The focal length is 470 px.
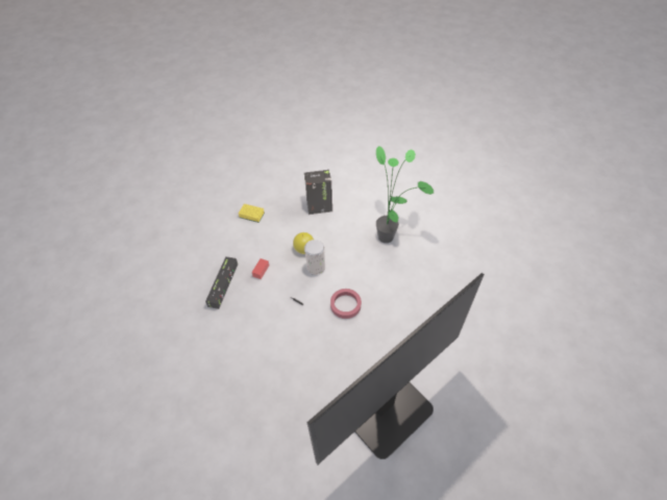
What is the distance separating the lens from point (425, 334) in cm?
105.2

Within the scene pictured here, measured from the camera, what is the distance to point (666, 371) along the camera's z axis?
140.1 centimetres

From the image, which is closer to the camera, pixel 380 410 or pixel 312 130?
pixel 380 410

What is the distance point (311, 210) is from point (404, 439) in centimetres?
88.4

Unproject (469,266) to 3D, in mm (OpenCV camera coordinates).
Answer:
(478, 57, 1649)

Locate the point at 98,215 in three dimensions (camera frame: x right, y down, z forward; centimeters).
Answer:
(-92.0, -13.7, 183.6)

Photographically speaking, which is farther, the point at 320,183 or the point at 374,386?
the point at 320,183

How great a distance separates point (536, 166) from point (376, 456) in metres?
1.34

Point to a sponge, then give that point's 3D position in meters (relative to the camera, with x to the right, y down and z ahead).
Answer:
(251, 213), at (-0.311, -0.141, 1.786)

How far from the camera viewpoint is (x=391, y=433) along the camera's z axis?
1.30 metres

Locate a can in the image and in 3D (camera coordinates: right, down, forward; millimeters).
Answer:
(315, 256), at (-60, 22, 1550)

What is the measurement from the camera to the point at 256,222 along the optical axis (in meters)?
1.79

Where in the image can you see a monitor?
(387, 383)

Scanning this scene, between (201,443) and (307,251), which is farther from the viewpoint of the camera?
(307,251)

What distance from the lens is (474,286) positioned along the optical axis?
3.557 ft

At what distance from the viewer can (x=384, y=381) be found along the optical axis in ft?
3.48

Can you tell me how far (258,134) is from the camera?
210.8cm

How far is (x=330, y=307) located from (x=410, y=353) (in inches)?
20.61

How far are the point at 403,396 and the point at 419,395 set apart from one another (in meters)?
0.05

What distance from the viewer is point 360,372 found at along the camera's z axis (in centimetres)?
142.2
